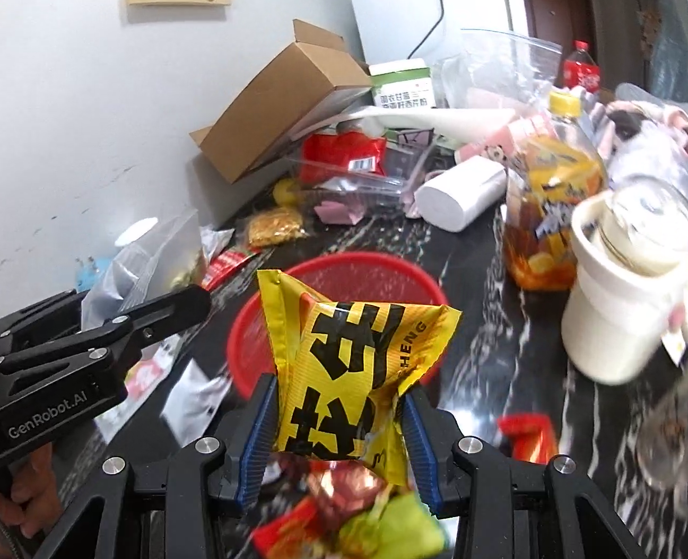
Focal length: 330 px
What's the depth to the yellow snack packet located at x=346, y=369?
0.098 meters.
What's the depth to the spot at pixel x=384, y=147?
0.463 meters.
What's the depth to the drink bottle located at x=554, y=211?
0.237 meters.
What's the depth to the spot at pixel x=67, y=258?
0.329 meters.
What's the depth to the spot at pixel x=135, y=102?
0.376 meters.
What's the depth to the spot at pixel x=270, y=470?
0.199 meters.
